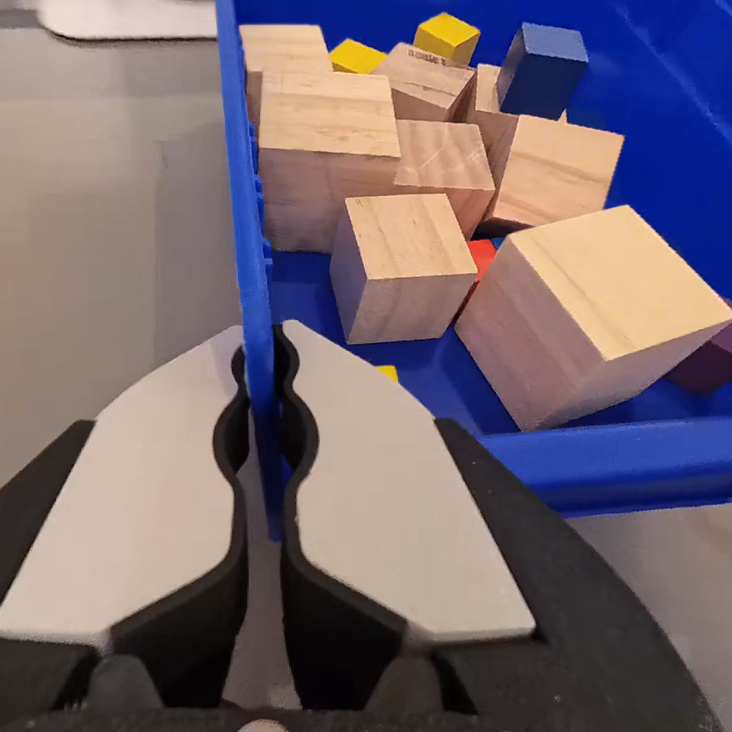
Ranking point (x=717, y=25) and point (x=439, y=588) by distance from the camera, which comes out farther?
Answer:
Between point (x=717, y=25) and point (x=439, y=588), the more distant from the lens is point (x=717, y=25).
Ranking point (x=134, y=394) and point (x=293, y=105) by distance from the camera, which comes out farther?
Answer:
Between point (x=134, y=394) and point (x=293, y=105), the more distant from the lens is point (x=293, y=105).
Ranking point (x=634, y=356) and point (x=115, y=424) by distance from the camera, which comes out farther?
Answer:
Between point (x=634, y=356) and point (x=115, y=424), the more distant from the lens is point (x=634, y=356).
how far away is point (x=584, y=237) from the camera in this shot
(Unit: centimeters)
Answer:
Point (x=584, y=237) has a depth from the camera of 19.0cm.
